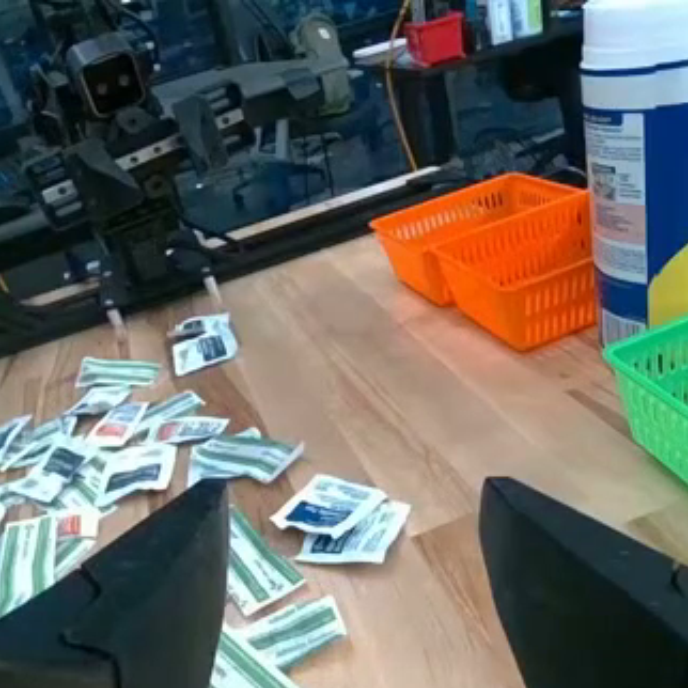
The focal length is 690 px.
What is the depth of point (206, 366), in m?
0.590
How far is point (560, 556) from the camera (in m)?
0.079
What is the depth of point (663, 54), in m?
0.316
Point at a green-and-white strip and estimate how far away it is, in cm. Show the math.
Location: (298, 629)
Opposite edges: (260, 651), (339, 611)
Size in the image = √((339 − 260)² + (651 − 611)²) = 89 px
Actual size ≈ 4.1 cm
Distance from the camera = focal length × actual size / size in the image = 690 × 4.1 / 89 = 31.8 cm
